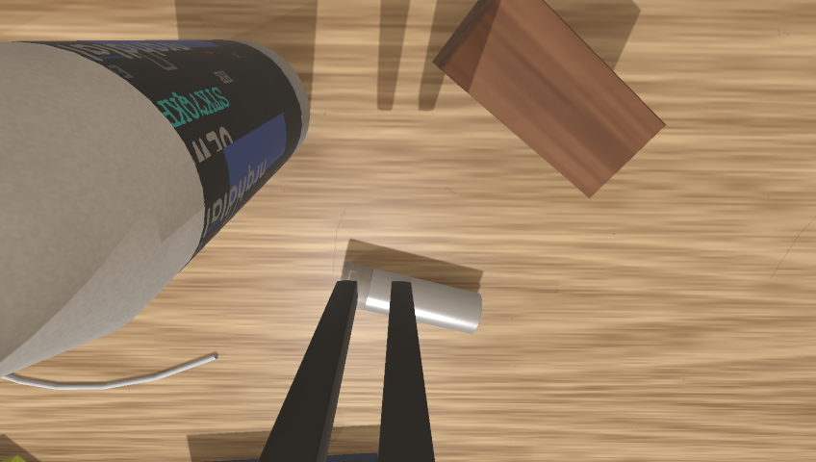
### How far is it, along the gripper's heading, from the fingertips to the battery? (Unit: mm) Number only.
53

### How far is it, along the gripper's heading, from the fingertips to the block located at 548,89? (Unit: mm) Number only.
21

### How far is it, along the gripper's heading, from the fingertips to the point at 461,226? (Unit: mm) Number only.
70

### How far is it, along the gripper's heading, from the fingertips to the point at 193,11? (Unit: mm) Number only.
69

### How far is it, along the gripper's heading, from the fingertips to the point at 539,430? (Unit: mm) Number only.
71

